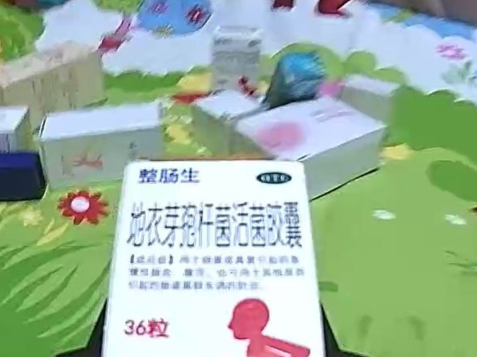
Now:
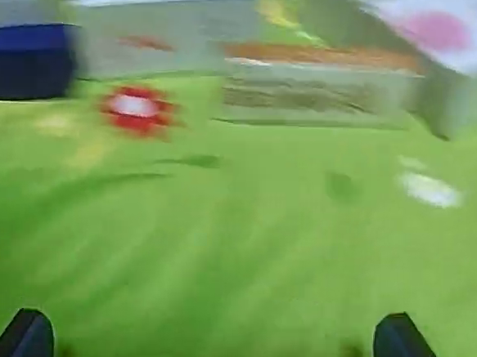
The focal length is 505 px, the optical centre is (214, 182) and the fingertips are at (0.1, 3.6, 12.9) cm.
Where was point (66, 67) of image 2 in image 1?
[32, 179]
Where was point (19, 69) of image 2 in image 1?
out of view
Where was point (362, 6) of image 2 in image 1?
[231, 126]
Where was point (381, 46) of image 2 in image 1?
[245, 152]
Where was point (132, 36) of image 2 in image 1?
[77, 159]
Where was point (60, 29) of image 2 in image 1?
[26, 154]
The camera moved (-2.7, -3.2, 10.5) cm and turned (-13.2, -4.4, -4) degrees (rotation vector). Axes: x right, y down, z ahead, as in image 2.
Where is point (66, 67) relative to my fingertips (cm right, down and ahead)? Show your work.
Same point in image 1: (32, 179)
Lens distortion: too large to triangulate
Depth by eye ≈ 21.4 cm
Right of the camera ≈ -6.6 cm
Down from the camera ≈ -5.1 cm
From the fingertips = (right, down, depth) − fingertips = (-6.6, -5.1, 21.4) − (0.1, 3.6, 12.9) = (-6.7, -8.7, 8.5) cm
Would the fingertips close on that exact spot? no
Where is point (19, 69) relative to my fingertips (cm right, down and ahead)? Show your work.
Same point in image 1: out of view, so can't triangulate
Depth by eye ≈ 21.2 cm
Right of the camera ≈ -8.8 cm
Down from the camera ≈ -5.1 cm
From the fingertips = (right, down, depth) − fingertips = (-8.8, -5.1, 21.2) − (0.1, 3.6, 12.9) = (-8.9, -8.7, 8.3) cm
Would the fingertips close on that exact spot? no
